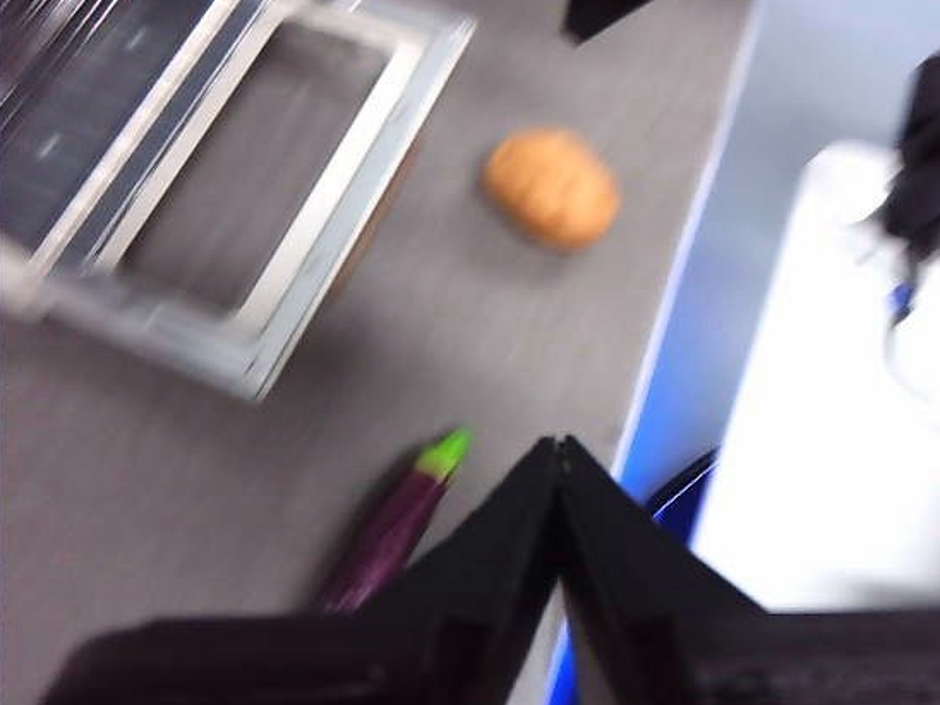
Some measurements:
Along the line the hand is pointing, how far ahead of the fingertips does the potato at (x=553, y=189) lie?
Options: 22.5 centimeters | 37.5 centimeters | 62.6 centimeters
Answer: 37.5 centimeters
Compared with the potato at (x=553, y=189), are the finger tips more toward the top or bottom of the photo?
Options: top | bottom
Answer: bottom
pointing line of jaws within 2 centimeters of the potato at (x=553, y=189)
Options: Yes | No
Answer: No
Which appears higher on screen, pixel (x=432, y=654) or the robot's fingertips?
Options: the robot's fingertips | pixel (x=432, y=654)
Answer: the robot's fingertips
